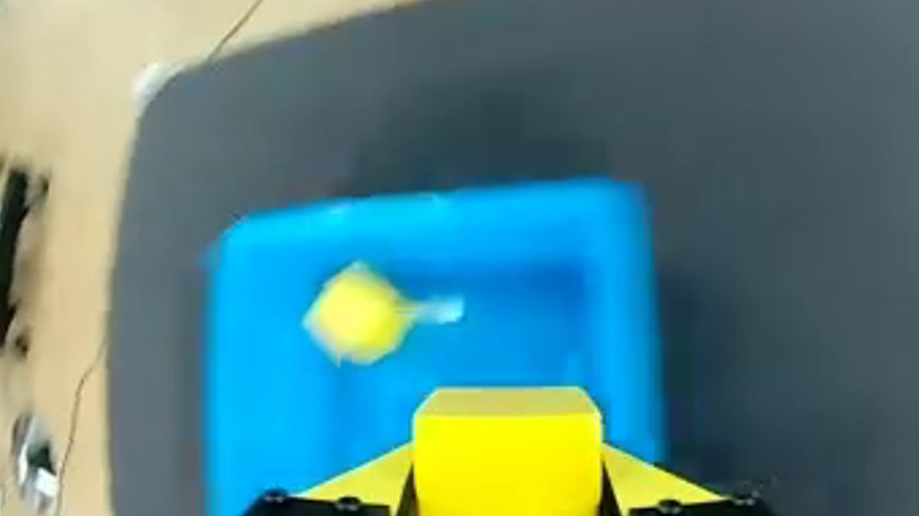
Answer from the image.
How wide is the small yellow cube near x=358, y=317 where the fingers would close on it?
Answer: 1.7 in
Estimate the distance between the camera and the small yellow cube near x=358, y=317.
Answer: 10.1 in
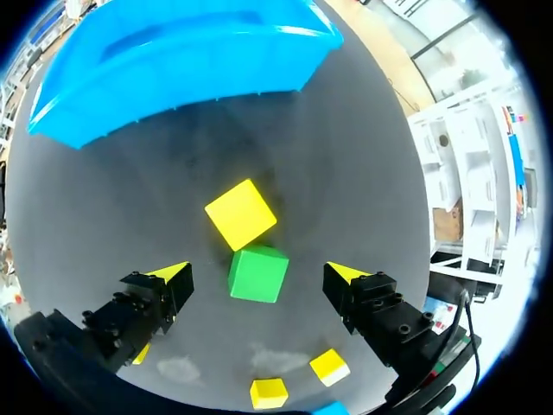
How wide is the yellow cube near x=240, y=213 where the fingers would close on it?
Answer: 1.1 in
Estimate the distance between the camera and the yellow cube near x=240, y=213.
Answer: 3.8 in
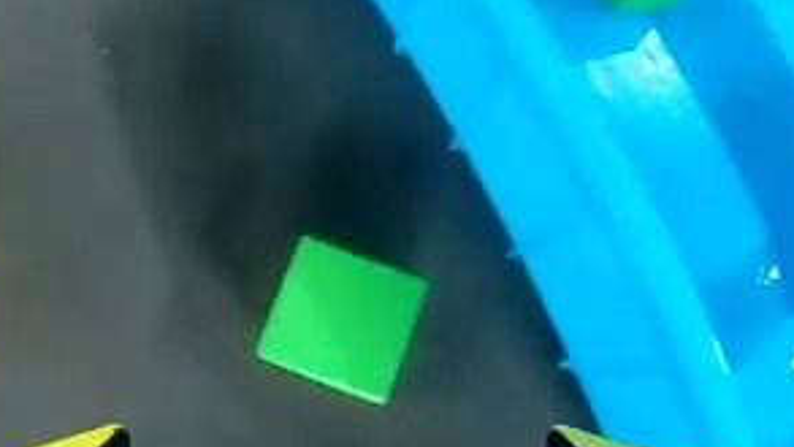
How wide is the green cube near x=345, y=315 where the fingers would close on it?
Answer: 1.2 in
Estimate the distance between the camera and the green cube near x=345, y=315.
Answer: 4.9 in
